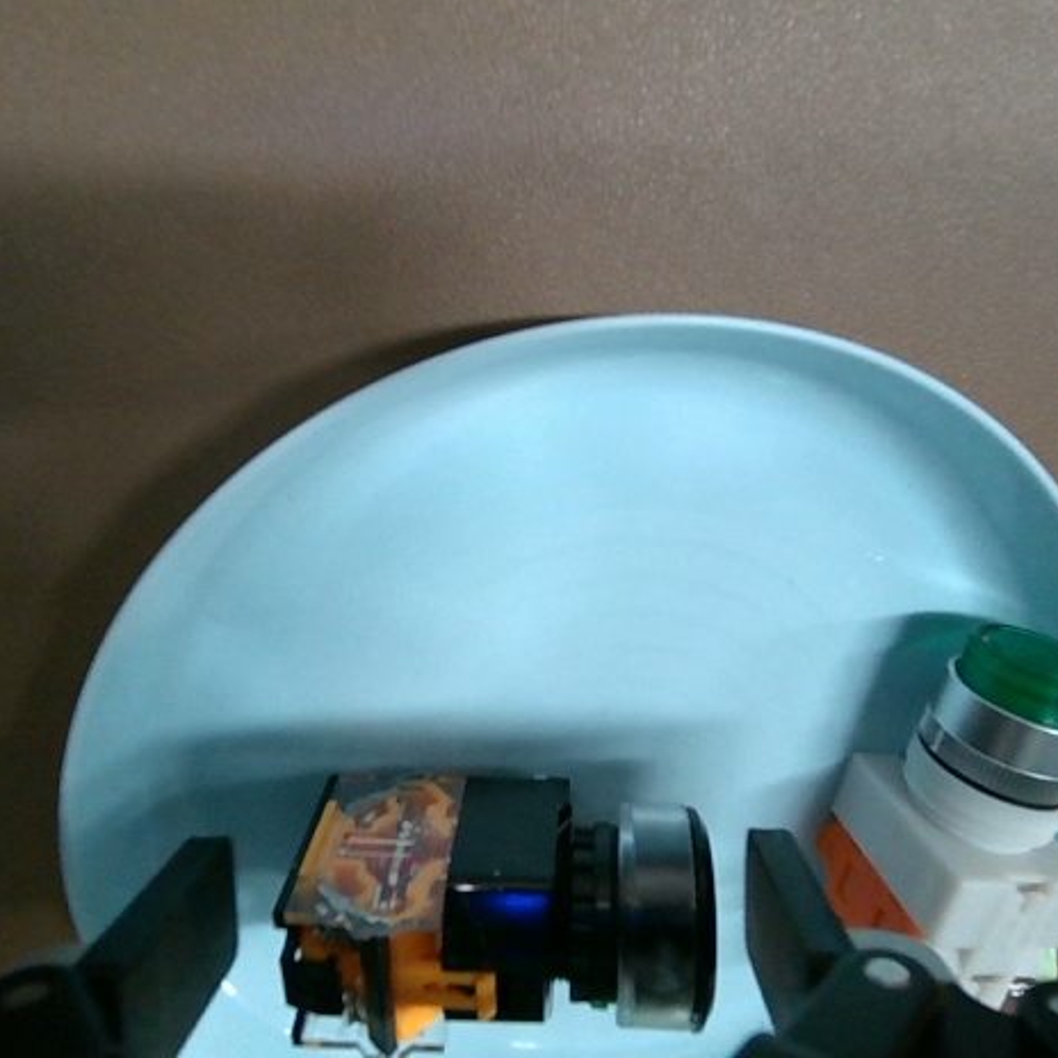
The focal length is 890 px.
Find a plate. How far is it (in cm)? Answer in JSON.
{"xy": [641, 557], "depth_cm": 15.1}
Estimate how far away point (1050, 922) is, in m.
0.153
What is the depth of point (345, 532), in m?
0.140
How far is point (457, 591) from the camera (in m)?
0.148
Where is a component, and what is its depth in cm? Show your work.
Pixel: (443, 897)
Opposite edges: (277, 913), (714, 913)
Apparent size = 714 - 277 = 437 px
Actual size ≈ 6.6 cm
Depth = focal length × actual size / apparent size = 890 × 6.6 / 437 = 13.4 cm
